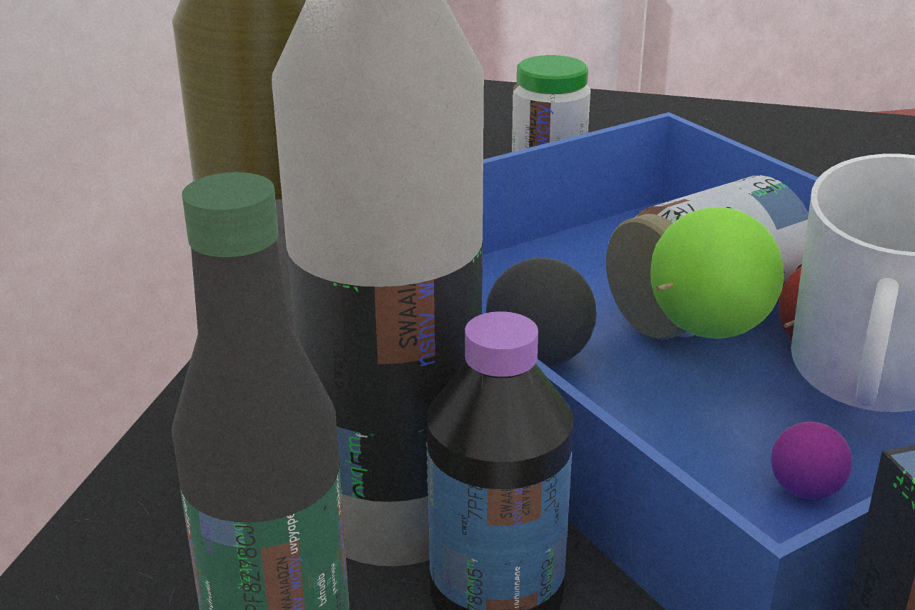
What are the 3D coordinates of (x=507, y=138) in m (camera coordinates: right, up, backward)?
(0.046, 0.151, -1.033)

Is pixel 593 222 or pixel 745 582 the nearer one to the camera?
pixel 745 582

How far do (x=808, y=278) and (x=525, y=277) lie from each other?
161 millimetres

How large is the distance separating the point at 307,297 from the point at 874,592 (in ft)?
0.854

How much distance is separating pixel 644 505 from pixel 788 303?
0.746 feet

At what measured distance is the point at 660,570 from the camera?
1.706 feet

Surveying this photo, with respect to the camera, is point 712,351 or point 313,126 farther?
point 712,351

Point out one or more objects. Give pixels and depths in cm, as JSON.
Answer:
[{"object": "mug", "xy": [860, 285], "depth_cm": 55.7}]

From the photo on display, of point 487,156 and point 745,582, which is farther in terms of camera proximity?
point 487,156

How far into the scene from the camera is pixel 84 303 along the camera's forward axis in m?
0.975

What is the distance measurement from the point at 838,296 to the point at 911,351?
4.6 cm

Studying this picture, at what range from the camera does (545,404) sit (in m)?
0.470

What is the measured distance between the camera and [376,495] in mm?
529

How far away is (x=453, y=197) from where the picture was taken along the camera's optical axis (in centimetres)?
46.7

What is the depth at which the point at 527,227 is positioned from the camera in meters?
0.840

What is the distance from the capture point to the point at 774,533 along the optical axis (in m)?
0.565

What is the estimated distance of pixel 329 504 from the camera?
16.68 inches

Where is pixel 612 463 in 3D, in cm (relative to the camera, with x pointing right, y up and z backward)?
(7.2, -7.4, -52.9)
